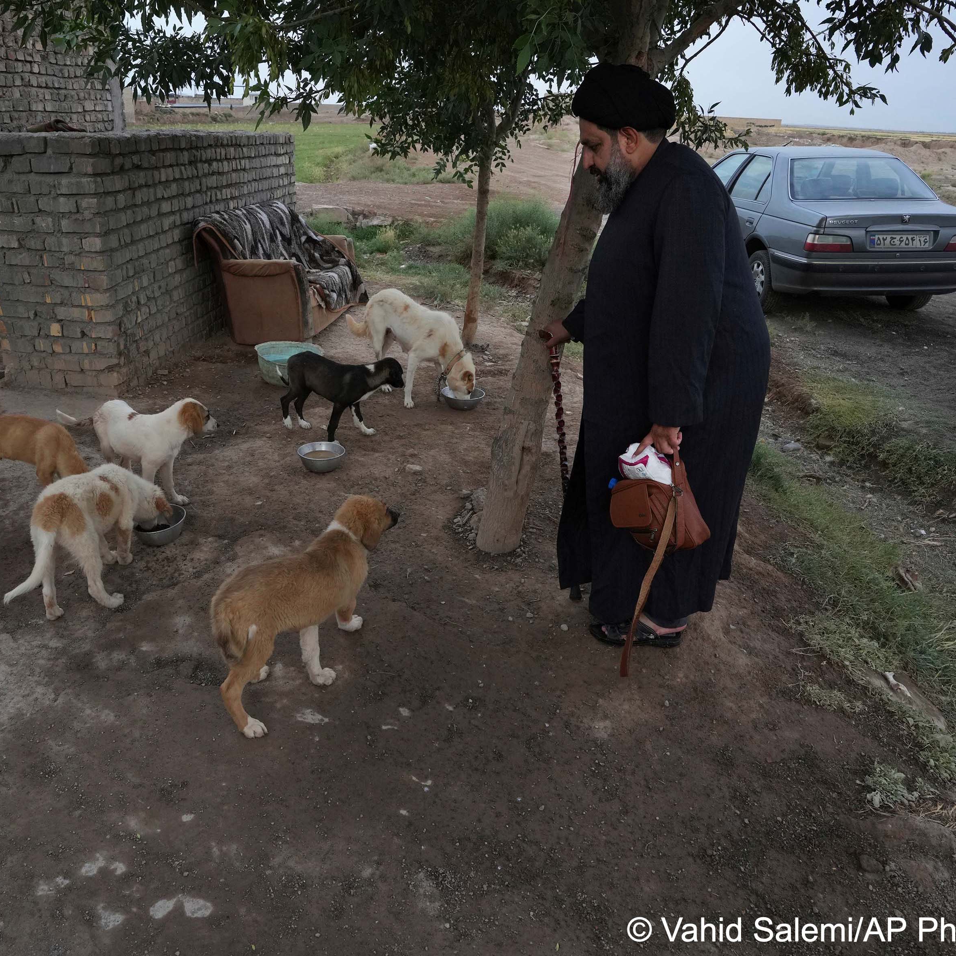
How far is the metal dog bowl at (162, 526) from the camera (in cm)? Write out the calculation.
Edges: (135, 536), (185, 511)
Actual size ≈ 31.0 cm
Apparent size = √((185 - 135)² + (536 - 511)²) = 56 px
Focal length ≈ 770 px
Depth = focal length · actual size / apparent size = 770 · 31.0 / 56 = 426.2 cm
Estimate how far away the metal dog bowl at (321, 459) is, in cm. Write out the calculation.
Edges: (297, 453), (346, 451)
Actual size ≈ 32.7 cm
Apparent size = √((346 - 297)² + (453 - 451)²) = 49 px
Depth = focal length · actual size / apparent size = 770 · 32.7 / 49 = 513.9 cm
